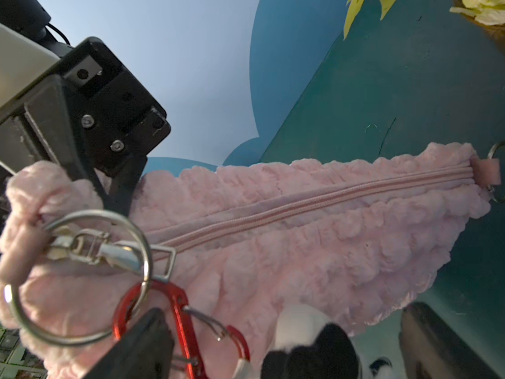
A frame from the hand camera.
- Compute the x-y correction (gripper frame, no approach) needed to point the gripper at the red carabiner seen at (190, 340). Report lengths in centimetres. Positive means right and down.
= (-4, 3)
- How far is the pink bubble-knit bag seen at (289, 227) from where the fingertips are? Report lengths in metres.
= 0.08
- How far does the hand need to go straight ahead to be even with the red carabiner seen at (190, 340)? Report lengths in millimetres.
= 13
